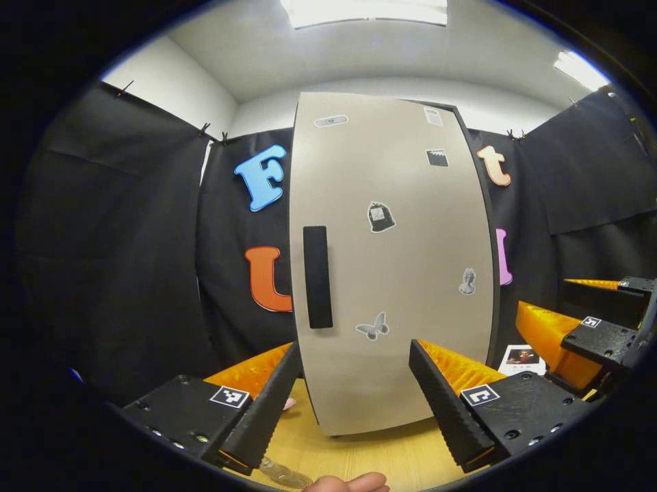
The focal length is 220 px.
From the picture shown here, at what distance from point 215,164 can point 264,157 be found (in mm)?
286

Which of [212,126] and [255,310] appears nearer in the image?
[255,310]

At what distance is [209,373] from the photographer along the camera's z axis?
758 mm

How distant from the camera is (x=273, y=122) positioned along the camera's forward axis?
4.693 feet

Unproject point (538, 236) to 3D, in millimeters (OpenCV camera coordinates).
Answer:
(975, -54, 670)

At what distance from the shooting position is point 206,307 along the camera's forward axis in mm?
879

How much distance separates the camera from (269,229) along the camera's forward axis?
92.1 cm

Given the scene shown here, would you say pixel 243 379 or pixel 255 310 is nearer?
pixel 243 379

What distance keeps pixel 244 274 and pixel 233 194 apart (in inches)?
17.32

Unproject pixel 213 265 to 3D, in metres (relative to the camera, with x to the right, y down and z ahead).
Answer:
(-0.522, 0.097, 0.893)

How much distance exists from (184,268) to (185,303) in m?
0.17

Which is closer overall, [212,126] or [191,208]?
[191,208]

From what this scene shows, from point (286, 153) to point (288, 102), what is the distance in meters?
0.96

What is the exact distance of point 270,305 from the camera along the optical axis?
838 millimetres

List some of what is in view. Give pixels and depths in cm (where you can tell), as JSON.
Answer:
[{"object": "clear bottle", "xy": [282, 473]}, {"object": "butterfly", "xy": [371, 329]}, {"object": "wooden table", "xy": [389, 454]}, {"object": "cabinet door", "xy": [396, 273]}, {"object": "book", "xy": [521, 359], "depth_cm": 40.9}]

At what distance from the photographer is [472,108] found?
41.42 inches

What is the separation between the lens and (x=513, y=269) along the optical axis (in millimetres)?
729

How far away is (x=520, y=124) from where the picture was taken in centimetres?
93.7
